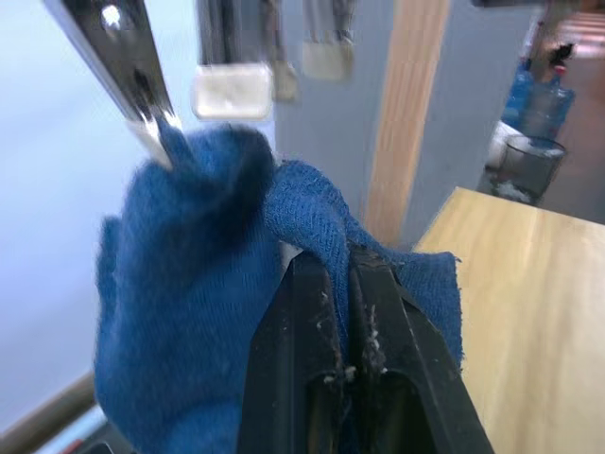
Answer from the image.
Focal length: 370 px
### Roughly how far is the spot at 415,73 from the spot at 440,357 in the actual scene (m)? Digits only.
0.342

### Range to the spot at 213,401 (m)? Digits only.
0.098

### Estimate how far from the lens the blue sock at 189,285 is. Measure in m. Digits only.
0.094

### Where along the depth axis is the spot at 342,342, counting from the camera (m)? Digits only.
0.074

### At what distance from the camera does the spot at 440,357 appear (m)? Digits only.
0.061

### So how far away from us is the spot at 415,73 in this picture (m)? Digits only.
0.348

